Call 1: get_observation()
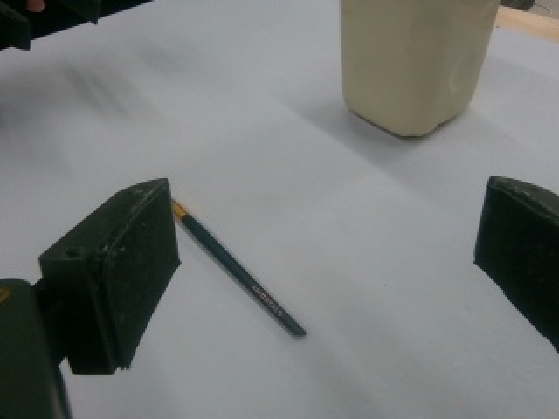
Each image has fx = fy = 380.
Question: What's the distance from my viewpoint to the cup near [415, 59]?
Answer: 22.5 cm.

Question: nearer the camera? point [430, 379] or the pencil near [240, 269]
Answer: Point [430, 379].

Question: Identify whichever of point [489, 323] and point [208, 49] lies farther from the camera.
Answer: Point [208, 49].

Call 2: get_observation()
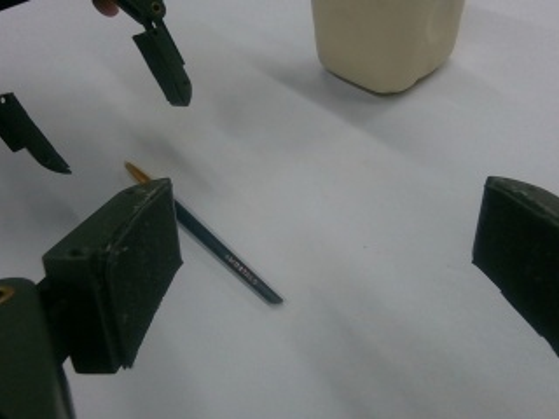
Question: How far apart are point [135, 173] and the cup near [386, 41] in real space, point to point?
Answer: 17.7 cm.

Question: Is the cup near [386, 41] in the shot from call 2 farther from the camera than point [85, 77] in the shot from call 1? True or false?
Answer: False.

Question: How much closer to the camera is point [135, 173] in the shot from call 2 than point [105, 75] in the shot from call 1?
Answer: 15.5 cm.

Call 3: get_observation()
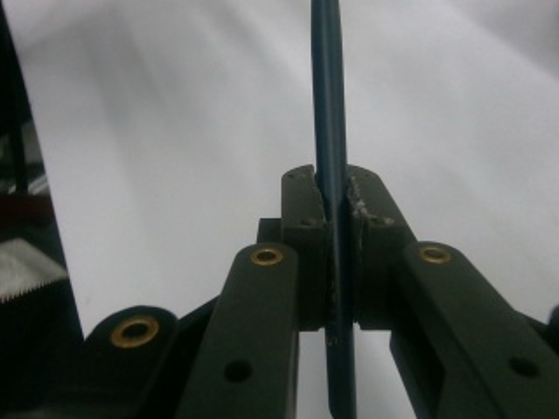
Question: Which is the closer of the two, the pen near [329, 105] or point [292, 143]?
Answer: The pen near [329, 105].

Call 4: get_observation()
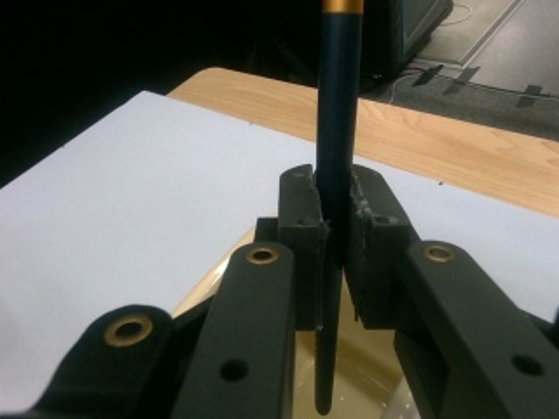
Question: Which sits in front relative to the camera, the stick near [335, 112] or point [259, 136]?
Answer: The stick near [335, 112].

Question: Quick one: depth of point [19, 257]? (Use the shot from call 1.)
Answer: 24.8 cm.

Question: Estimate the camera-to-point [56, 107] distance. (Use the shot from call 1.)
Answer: 37.4 cm.

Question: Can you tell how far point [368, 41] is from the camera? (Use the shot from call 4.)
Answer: 148.6 cm.

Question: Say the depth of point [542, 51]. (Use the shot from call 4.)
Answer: 150.7 cm.

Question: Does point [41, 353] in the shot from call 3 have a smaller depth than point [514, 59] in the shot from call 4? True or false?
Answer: True.

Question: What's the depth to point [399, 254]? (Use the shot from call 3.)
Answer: 7.6 cm.

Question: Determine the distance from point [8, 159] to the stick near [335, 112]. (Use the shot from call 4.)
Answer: 80.3 cm.

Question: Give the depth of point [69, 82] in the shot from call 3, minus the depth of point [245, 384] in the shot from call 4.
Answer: 24.0 cm.

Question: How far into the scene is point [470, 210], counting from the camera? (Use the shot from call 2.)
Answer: 19.0 cm.

